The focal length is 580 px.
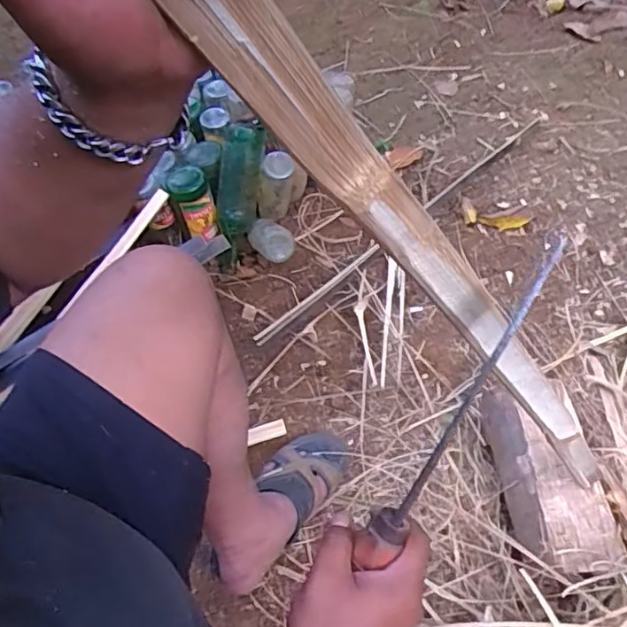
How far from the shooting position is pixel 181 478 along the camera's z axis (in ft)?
1.804

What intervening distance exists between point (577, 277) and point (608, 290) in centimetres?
6.1

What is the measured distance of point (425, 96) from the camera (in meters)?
1.453

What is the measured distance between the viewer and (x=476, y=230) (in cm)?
117.9

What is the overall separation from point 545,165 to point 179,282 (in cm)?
101.3

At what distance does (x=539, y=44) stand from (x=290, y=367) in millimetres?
1246

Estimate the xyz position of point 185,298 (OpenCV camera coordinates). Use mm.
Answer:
(-127, -15, 575)

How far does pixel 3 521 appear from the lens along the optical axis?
0.992 ft

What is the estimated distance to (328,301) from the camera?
1057 mm

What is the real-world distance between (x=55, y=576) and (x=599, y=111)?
1.532 m

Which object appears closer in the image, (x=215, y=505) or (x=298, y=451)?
(x=215, y=505)

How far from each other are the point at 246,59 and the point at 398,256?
0.497ft

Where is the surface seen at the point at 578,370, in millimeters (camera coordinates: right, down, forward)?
(447, 96, 972)

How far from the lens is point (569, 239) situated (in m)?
1.168

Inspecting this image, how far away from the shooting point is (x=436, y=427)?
94.0 cm

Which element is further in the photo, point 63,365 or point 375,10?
point 375,10

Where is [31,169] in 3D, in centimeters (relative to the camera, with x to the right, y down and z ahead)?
(-13.6, -6.9, 27.8)

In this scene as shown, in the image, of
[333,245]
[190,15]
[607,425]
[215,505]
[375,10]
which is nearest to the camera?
[190,15]

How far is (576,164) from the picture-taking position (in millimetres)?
1298

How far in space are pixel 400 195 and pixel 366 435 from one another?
697mm

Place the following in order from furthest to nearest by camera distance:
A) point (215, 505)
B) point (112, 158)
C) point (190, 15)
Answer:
1. point (215, 505)
2. point (112, 158)
3. point (190, 15)

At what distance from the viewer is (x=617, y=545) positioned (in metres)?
0.744

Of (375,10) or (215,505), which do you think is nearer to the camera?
(215,505)
